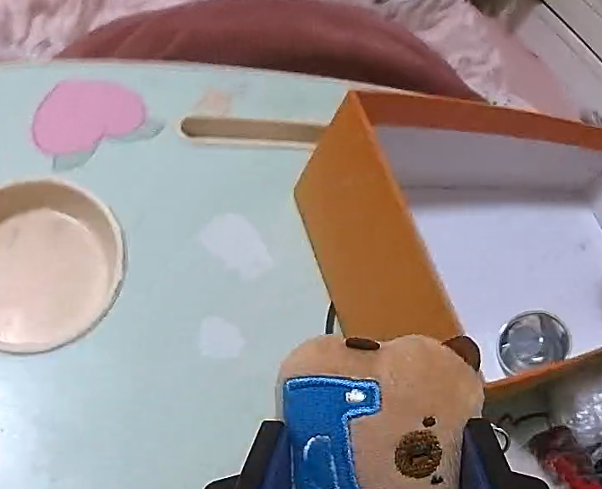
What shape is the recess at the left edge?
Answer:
The recess at the left edge is round.
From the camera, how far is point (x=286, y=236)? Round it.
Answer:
10 in
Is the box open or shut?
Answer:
Open
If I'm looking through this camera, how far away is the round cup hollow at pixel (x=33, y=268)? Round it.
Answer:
8 in
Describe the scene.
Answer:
A gripper holds a brown plush bear with blue fabric on it above a pale green table. The table has a pink heart-like design and molded recesses, and an orange box with a white interior sits on the right with a small shiny round object inside. Pink fabric is visible behind the table.
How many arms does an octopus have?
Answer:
An octopus has eight arms.
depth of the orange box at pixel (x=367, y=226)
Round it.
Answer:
8 in
